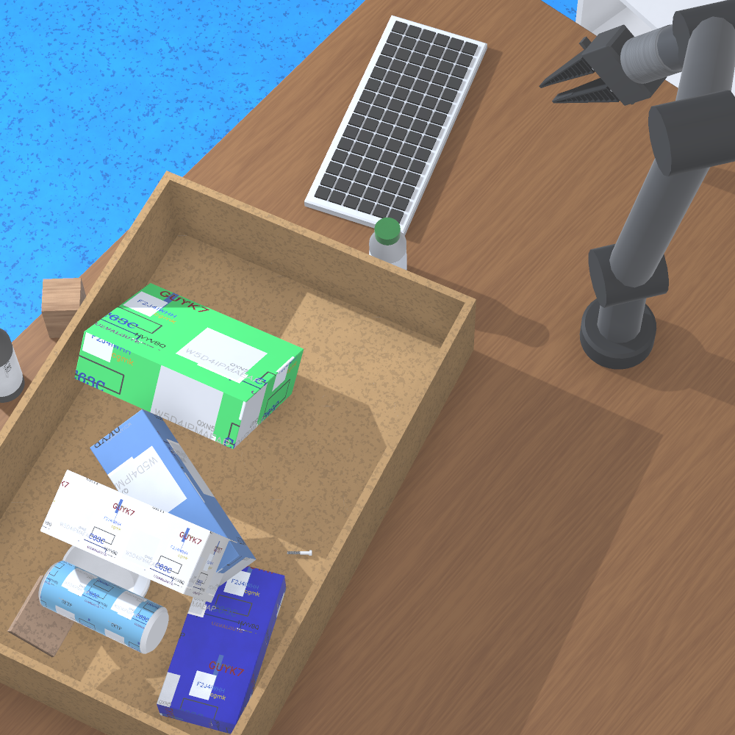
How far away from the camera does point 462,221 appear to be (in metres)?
2.60

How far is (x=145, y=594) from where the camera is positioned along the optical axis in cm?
237.7

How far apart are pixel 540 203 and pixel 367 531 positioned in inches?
19.71

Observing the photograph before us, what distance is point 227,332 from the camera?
8.032 ft

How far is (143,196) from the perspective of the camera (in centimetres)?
372.8

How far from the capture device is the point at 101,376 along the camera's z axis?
7.820 ft

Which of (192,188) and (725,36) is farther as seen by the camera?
(192,188)

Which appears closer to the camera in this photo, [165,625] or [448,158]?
[165,625]

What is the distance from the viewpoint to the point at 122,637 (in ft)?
7.31

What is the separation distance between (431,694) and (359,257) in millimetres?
502

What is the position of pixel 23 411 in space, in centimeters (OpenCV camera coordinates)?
(-38.0, 4.8, 235.8)

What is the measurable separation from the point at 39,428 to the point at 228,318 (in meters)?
0.25

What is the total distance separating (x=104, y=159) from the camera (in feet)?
12.35

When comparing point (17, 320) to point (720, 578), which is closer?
point (720, 578)

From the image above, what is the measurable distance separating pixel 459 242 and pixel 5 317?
4.143 feet

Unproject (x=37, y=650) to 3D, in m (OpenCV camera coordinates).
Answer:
(-0.363, 0.312, 2.349)

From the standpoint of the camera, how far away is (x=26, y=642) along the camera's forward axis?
7.529 feet

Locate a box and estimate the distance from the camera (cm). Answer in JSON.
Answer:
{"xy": [222, 651], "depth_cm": 230.3}
